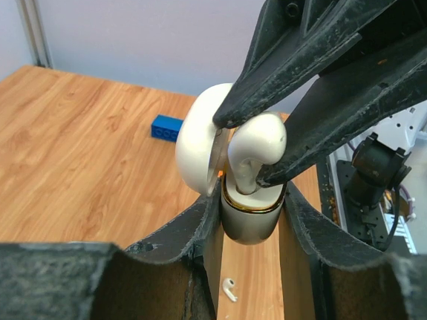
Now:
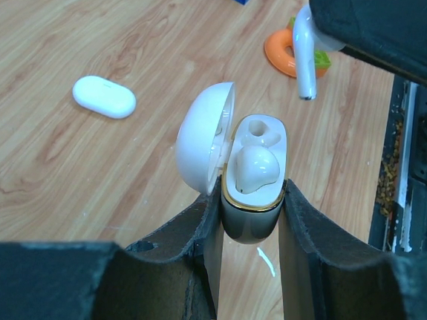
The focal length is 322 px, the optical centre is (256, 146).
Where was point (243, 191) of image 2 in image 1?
moved
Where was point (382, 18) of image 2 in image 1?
moved
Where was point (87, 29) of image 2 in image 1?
[57, 203]
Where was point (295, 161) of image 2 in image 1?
[254, 259]
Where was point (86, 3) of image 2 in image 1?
[52, 182]
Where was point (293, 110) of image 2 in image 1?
hidden
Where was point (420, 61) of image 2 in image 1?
moved
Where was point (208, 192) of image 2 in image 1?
on the gripper
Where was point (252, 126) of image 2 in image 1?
moved
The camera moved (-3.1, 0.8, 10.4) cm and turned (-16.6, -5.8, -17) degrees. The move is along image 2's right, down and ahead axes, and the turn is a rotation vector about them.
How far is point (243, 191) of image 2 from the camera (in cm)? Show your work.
Match in image 1: it moved, so can't triangulate
Depth by eye: about 10.6 cm
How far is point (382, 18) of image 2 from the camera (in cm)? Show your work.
Match in image 1: it moved, so can't triangulate
Depth by eye: about 9.1 cm
